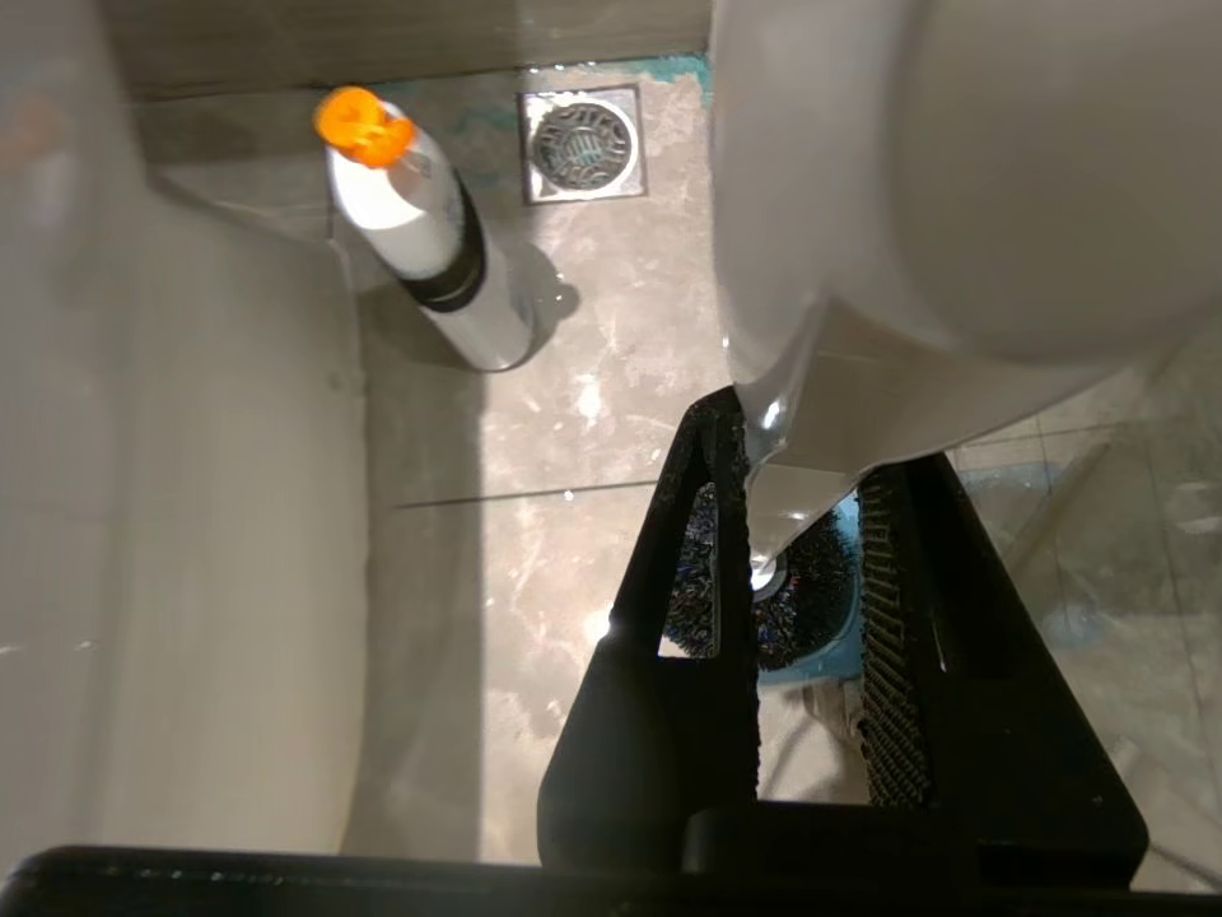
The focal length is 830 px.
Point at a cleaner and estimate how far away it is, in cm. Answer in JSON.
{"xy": [396, 186], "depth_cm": 41.4}
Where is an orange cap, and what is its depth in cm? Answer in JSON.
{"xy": [363, 131], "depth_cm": 39.0}
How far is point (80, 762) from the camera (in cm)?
28.9
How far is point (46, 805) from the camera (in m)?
0.27
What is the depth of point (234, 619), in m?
0.45
